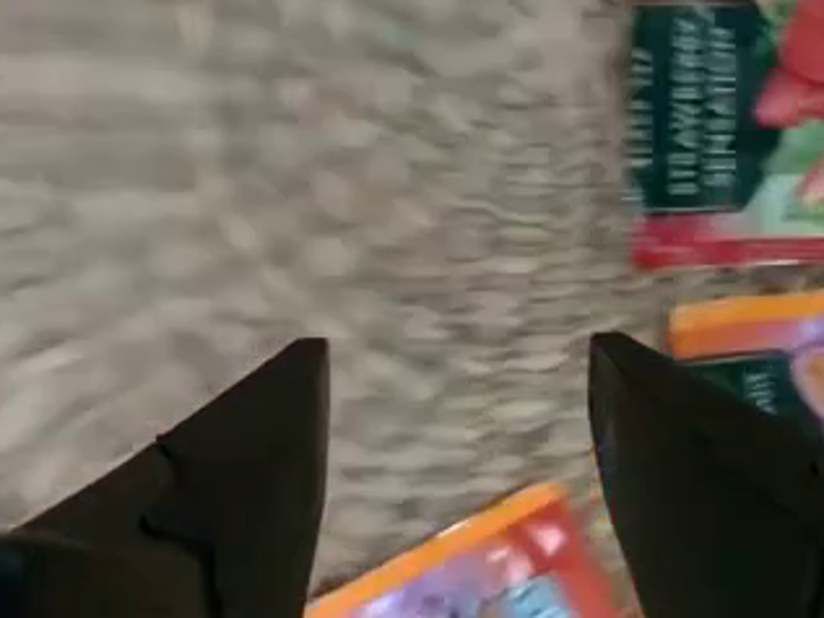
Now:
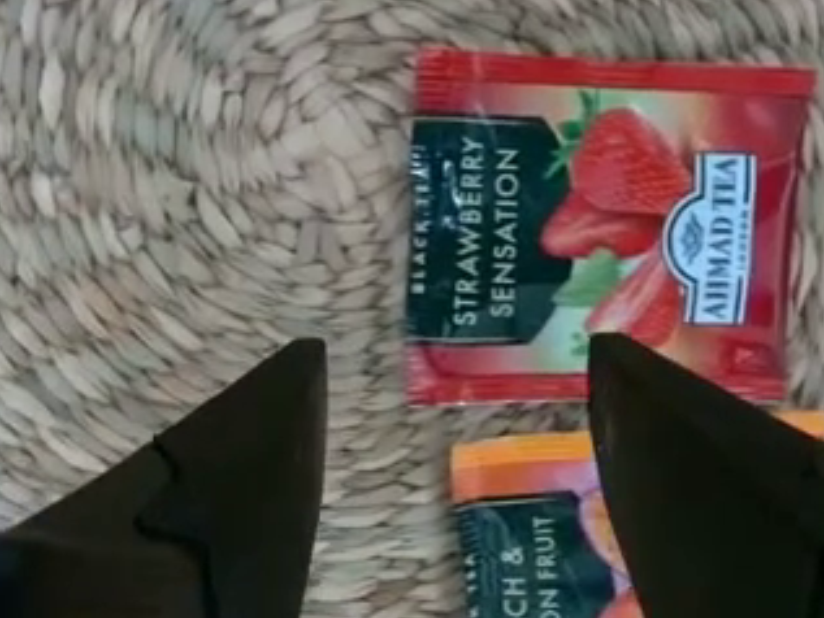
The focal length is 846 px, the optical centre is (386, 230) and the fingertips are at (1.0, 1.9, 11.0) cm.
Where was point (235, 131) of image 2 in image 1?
[461, 28]
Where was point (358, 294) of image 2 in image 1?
[580, 173]
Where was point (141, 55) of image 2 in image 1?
out of view
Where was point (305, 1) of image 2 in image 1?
out of view
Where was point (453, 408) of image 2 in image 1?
[669, 276]
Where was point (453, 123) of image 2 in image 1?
[668, 7]
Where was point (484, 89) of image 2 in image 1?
out of view
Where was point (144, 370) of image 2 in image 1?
[387, 249]
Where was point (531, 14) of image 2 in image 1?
out of view
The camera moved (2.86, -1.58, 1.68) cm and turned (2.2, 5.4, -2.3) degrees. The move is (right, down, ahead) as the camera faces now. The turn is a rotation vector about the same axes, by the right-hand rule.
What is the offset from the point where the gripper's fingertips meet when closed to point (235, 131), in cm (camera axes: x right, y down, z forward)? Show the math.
Match in image 1: (461, 28)
Lens distortion: small
Without the rotation = (461, 28) rotated by (-2.2, -5.4, 2.3) degrees = (388, 64)
Parallax in x = 388 - 235 = 153 px
Pixels from centre = 388 - 386 = 2 px
Depth = (focal length * move right - pixels from centre * move ahead) / parallax = (846 * 2.86 - 2 * 1.68) / 153 = (2419.56 - 3.36) / 153 = 2416.2 / 153 = 15.8 cm
Right of the camera = (x - centre x) * depth / focal length = (235 - 386) * 15.8 / 846 = -2.8 cm
Down from the camera = (y - centre y) * depth / focal length = (131 - 230) * 15.8 / 846 = -1.8 cm
Offset = (right, down, depth) - fingertips = (-2.8, -1.8, 15.8) - (1.0, 1.9, 11.0) = (-3.8, -3.7, 4.8) cm
If I closed now, would that point be between the fingertips? no
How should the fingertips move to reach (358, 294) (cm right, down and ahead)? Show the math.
Match in image 1: (580, 173)
Lens distortion: small
Without the rotation = (580, 173) rotated by (-2.2, -5.4, 2.3) degrees = (499, 212)
Parallax in x = 499 - 358 = 141 px
Pixels from centre = 499 - 386 = 113 px
Depth = (focal length * move right - pixels from centre * move ahead) / parallax = (846 * 2.86 - 113 * 1.68) / 141 = (2419.56 - 189.84) / 141 = 2229.72 / 141 = 15.8 cm
Right of the camera = (x - centre x) * depth / focal length = (358 - 386) * 15.8 / 846 = -0.5 cm
Down from the camera = (y - centre y) * depth / focal length = (294 - 230) * 15.8 / 846 = 1.2 cm
Offset = (right, down, depth) - fingertips = (-0.5, 1.2, 15.8) - (1.0, 1.9, 11.0) = (-1.5, -0.7, 4.8) cm
If I closed now, would that point be between the fingertips? no
